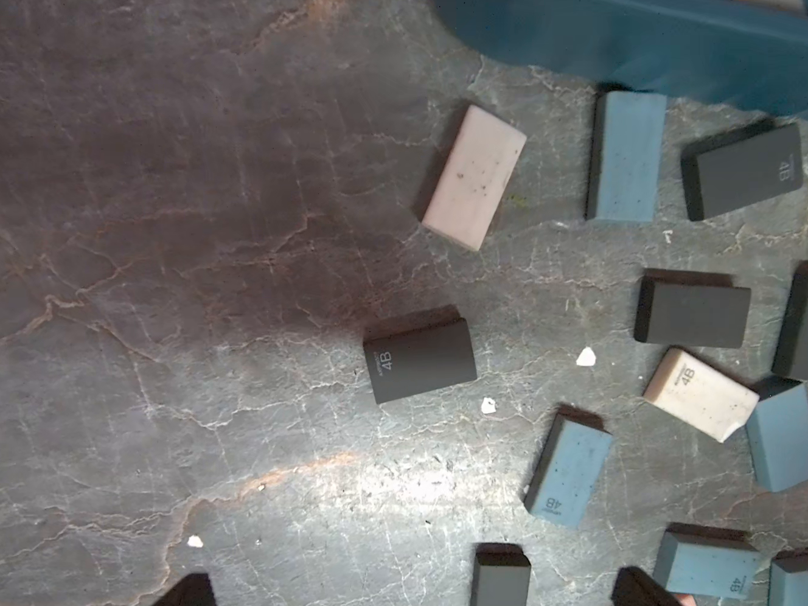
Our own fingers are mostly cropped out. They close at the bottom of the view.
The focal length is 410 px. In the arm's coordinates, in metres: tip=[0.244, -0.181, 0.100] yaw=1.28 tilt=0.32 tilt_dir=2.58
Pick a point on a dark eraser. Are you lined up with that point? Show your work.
Dark eraser: at (423, 359)
Going straight down, the gripper lands at: (395, 445)
Offset right in the image: about 0.012 m
Offset up in the image: about 0.038 m
Image right, in the arm's axes = (cos(yaw), sin(yaw)) = (cos(1.28), sin(1.28)) = (0.287, 0.958)
Image up, in the arm's axes = (-sin(yaw), cos(yaw)) = (-0.958, 0.287)
Move = offset right * image right + offset up * image up = 0.012 * (0.287, 0.958) + 0.038 * (-0.958, 0.287) = (-0.033, 0.022) m
New position = tip + move = (0.244, -0.181) + (-0.033, 0.022) = (0.211, -0.159) m
Length of the move = sqrt((-0.033)^2 + 0.022^2) = 0.040 m
Lined up (within 0.02 m)? 0.040 >= 0.02, so no
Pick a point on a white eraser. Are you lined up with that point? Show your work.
White eraser: at (488, 144)
Going straight down, the gripper lands at: (395, 445)
Offset right in the image: about 0.036 m
Offset up in the image: about 0.116 m
Image right, in the arm's axes = (cos(yaw), sin(yaw)) = (cos(1.28), sin(1.28)) = (0.287, 0.958)
Image up, in the arm's axes = (-sin(yaw), cos(yaw)) = (-0.958, 0.287)
Move = offset right * image right + offset up * image up = 0.036 * (0.287, 0.958) + 0.116 * (-0.958, 0.287) = (-0.101, 0.068) m
New position = tip + move = (0.244, -0.181) + (-0.101, 0.068) = (0.143, -0.113) m
Length of the move = sqrt((-0.101)^2 + 0.068^2) = 0.122 m
Lined up (within 0.02 m)? 0.122 >= 0.02, so no
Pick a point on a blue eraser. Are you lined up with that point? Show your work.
Blue eraser: at (630, 114)
Going straight down, the gripper lands at: (395, 445)
Offset right in the image: about 0.093 m
Offset up in the image: about 0.127 m
Image right, in the arm's axes = (cos(yaw), sin(yaw)) = (cos(1.28), sin(1.28)) = (0.287, 0.958)
Image up, in the arm's axes = (-sin(yaw), cos(yaw)) = (-0.958, 0.287)
Move = offset right * image right + offset up * image up = 0.093 * (0.287, 0.958) + 0.127 * (-0.958, 0.287) = (-0.095, 0.126) m
New position = tip + move = (0.244, -0.181) + (-0.095, 0.126) = (0.149, -0.055) m
Length of the move = sqrt((-0.095)^2 + 0.126^2) = 0.158 m
Lined up (within 0.02 m)? 0.158 >= 0.02, so no
